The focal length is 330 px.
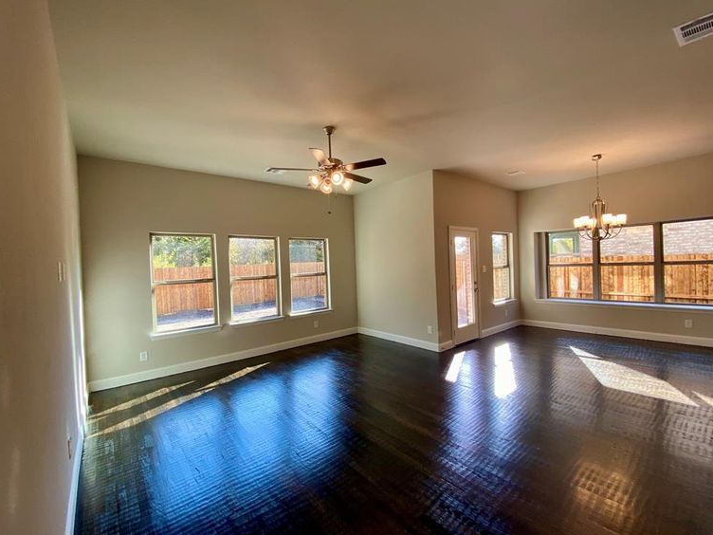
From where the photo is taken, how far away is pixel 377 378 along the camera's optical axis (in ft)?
13.7

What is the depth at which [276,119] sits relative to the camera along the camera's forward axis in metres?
3.22

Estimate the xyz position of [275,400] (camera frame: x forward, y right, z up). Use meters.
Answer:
(3.62, -0.88, -1.45)

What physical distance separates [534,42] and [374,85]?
1.13 m

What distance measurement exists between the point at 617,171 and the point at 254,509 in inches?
275

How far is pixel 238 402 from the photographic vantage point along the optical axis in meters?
3.60

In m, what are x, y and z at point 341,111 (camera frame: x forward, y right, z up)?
(3.07, -0.14, 1.44)

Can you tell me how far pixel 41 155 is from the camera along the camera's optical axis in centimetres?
167

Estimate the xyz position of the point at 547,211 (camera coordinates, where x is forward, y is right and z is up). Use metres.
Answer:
(6.62, 3.81, 1.13)

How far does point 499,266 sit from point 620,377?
3.12m

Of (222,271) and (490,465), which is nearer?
(490,465)

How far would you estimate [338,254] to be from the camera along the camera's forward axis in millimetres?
6501

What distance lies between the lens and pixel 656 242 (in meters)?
5.54

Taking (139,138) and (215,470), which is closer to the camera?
(215,470)

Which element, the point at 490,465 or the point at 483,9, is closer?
the point at 483,9

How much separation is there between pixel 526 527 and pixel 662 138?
4706 mm

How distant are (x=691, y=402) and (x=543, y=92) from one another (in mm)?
3292

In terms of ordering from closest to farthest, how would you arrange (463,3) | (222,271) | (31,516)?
(31,516)
(463,3)
(222,271)

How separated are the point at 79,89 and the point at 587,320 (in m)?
7.73

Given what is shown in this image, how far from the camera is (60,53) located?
7.14 ft

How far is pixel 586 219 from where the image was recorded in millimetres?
5119

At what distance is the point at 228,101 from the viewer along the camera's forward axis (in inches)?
112

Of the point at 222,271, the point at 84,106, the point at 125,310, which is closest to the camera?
the point at 84,106
